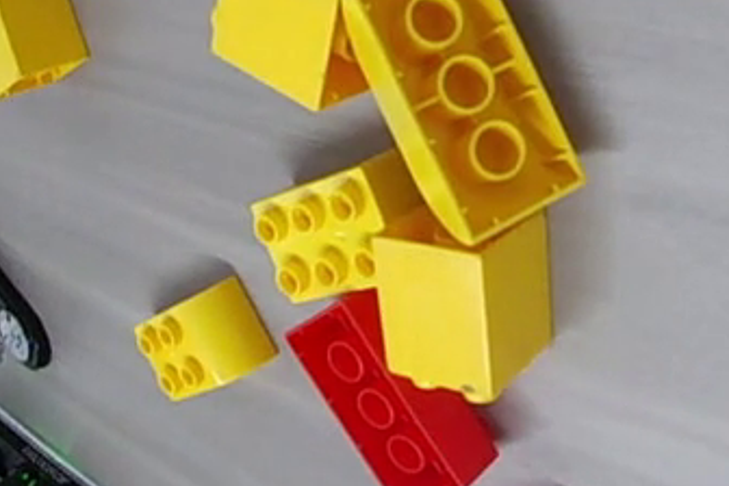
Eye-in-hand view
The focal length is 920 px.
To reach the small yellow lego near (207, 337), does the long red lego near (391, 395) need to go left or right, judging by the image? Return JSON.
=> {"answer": "left"}
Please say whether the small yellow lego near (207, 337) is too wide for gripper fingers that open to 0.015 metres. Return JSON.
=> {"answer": true}
